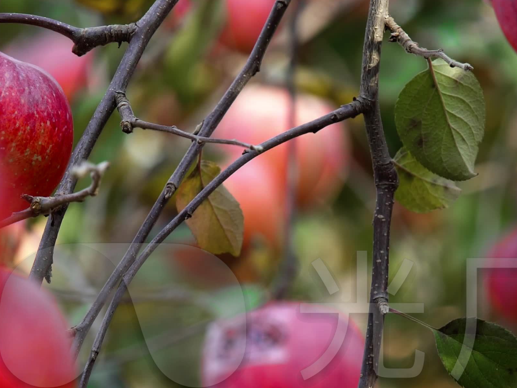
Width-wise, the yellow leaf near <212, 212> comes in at 2.2cm.
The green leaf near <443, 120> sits 64.2cm from the camera.
